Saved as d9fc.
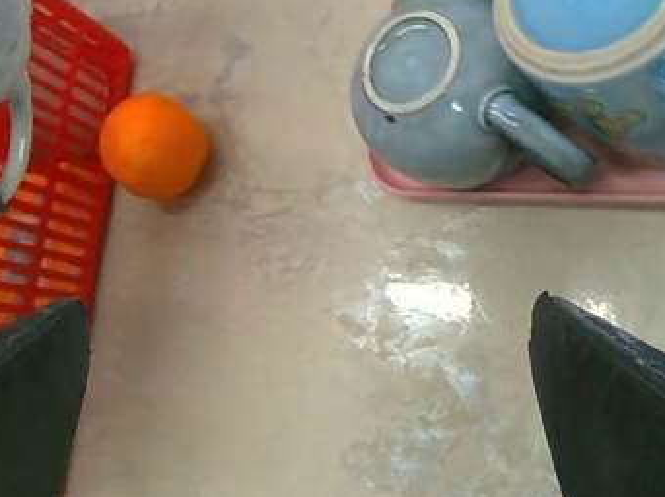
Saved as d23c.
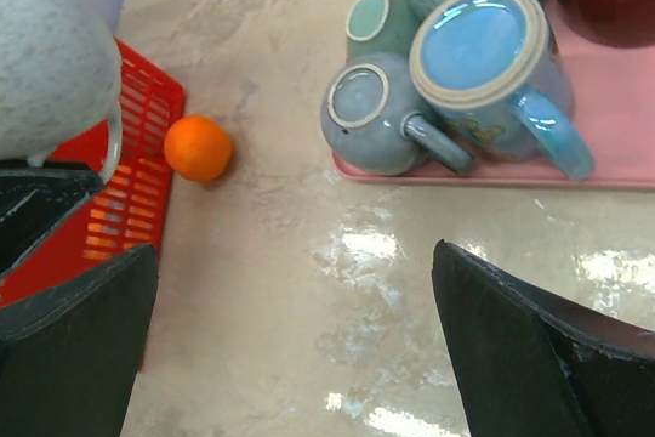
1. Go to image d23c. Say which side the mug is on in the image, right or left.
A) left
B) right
B
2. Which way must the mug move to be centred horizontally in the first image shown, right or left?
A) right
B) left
B
